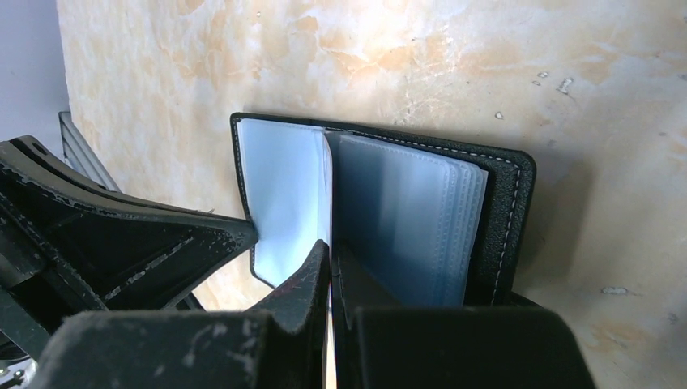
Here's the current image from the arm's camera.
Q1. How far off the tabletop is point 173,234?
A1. Its height is 1.9 in.

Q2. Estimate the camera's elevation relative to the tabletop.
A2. The camera is at 4.5 in.

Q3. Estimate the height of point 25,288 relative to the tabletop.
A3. It's 4.3 in up.

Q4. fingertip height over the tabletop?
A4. The tips are 0.6 in up.

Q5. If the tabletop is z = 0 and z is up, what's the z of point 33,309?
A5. Its height is 4.3 in.

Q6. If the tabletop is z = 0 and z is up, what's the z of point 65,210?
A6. It's 3.5 in up.

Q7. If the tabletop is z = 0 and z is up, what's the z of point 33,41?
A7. It's 0.9 in up.

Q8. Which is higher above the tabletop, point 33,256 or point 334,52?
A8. Point 33,256 is higher.

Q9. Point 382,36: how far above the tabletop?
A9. Its height is 0.0 in.

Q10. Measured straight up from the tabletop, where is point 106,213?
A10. It's 3.0 in up.

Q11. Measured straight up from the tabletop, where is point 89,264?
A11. It's 3.3 in up.

